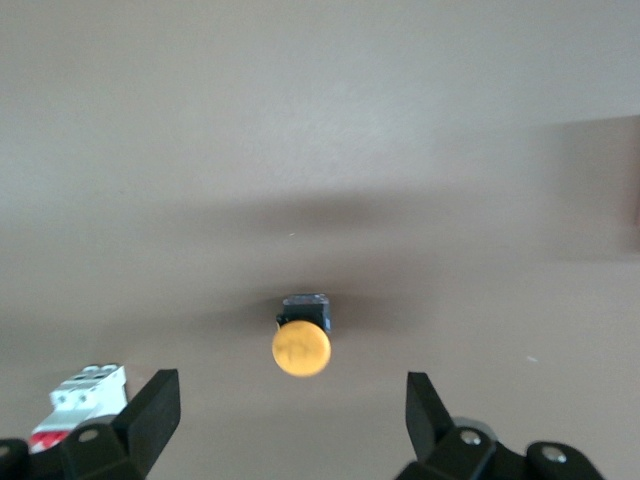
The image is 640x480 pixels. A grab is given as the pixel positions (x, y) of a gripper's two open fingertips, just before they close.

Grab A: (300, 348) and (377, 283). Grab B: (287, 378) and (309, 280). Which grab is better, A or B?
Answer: B

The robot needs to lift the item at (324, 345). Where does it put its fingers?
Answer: [[265, 325], [344, 339]]

